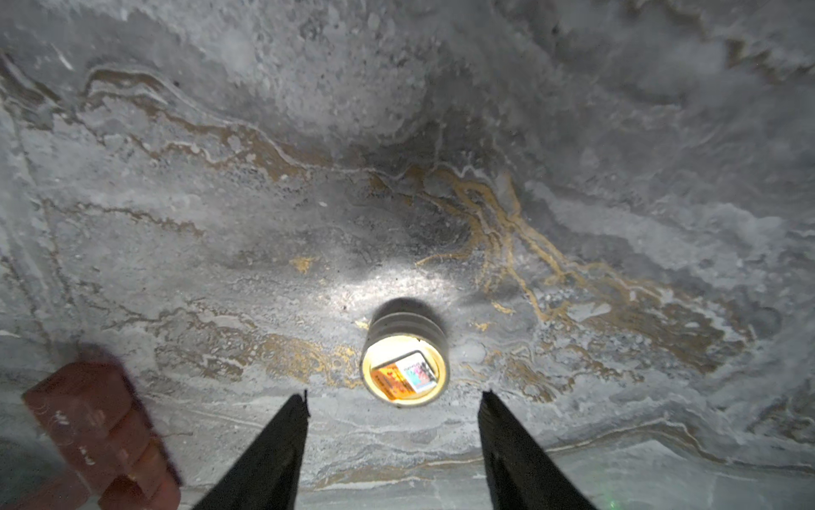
Operator: How much do the fingers need to go left or right to get in line with the containers at column 96, row 432?
Robot: My estimate is 16 centimetres to the left.
Operator: the ribbed white cap at column 404, row 369 less than 4 centimetres from the end effector fingertips
Answer yes or no.
Robot: yes
Operator: how far forward must the claw go to be level with the containers at column 96, row 432
Robot: Close to 3 centimetres.
